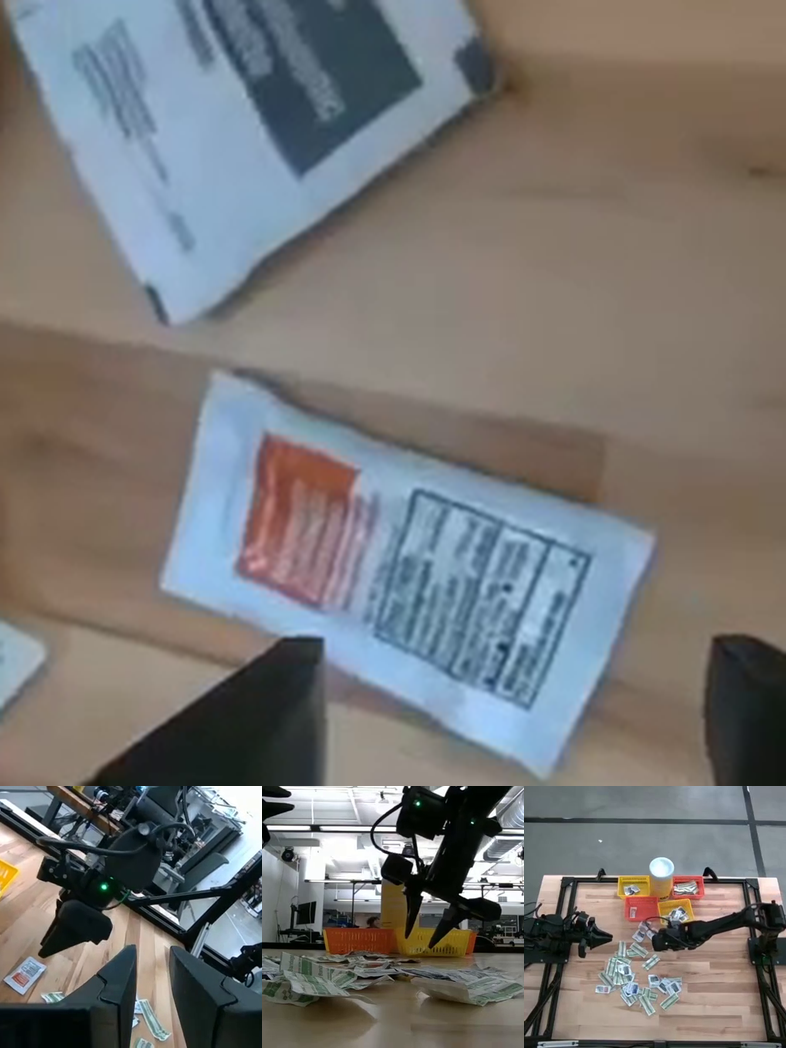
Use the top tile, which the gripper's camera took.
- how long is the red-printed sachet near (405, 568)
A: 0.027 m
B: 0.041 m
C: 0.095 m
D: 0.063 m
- D
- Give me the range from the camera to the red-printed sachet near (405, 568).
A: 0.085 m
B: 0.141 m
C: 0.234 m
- B
